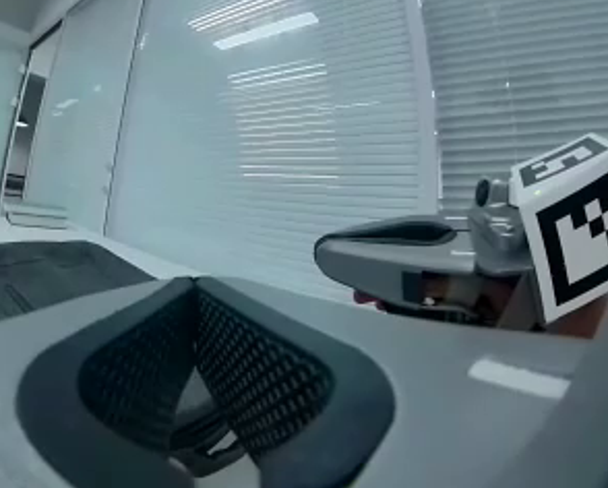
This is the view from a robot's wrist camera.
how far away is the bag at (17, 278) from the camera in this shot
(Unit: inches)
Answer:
14
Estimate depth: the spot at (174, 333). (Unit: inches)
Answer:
4
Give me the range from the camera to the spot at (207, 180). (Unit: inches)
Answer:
35
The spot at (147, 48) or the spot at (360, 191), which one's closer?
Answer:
spot at (360, 191)
